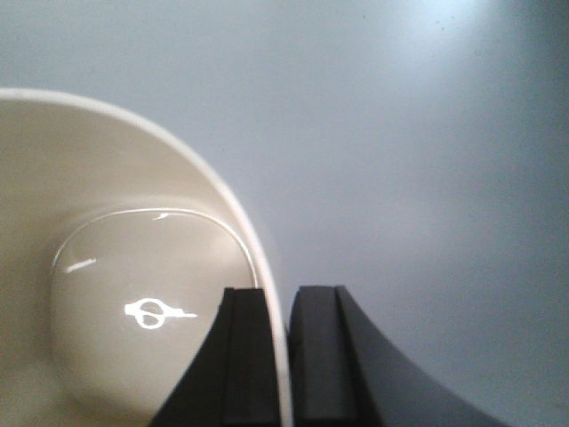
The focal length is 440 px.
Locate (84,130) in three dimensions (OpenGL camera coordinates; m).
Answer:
(-0.063, 0.022, -0.140)

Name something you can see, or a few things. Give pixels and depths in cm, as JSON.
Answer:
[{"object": "floor", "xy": [400, 133], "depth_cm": 122.8}, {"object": "bin", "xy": [116, 294], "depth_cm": 17.8}]

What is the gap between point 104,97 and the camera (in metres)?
1.346

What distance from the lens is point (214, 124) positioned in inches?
51.25

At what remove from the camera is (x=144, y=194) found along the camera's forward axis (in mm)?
170

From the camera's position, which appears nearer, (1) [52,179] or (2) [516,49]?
(1) [52,179]

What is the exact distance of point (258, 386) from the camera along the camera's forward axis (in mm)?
80

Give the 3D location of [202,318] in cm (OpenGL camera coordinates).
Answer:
(-3.3, -4.8, -17.7)

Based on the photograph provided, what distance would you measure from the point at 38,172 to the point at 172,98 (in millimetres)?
1276

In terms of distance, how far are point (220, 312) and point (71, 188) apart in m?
0.085

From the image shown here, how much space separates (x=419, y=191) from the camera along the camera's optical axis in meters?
1.146

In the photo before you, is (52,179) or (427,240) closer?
(52,179)

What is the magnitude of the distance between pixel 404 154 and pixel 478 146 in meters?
0.194

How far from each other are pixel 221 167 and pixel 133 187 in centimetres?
108.0

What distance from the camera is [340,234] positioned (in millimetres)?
1115

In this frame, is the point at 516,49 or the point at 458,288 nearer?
the point at 458,288

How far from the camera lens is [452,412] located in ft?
0.223

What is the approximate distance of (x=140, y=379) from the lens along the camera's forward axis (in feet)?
0.563
